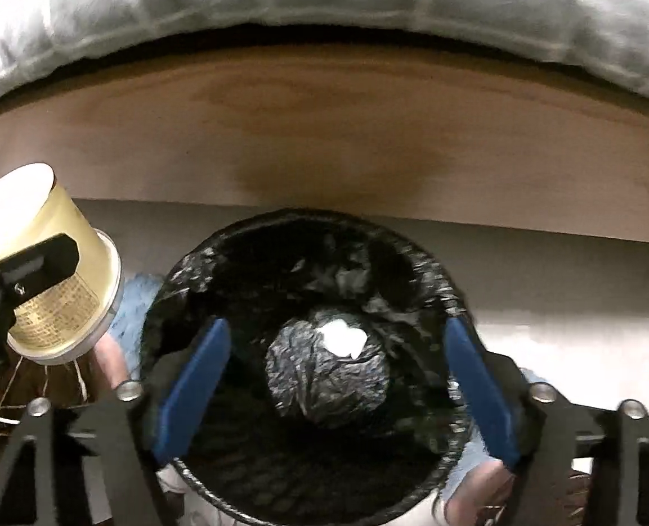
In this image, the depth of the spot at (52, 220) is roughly 0.109 m.
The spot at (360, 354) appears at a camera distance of 0.482 m.
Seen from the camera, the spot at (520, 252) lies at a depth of 0.500 m.
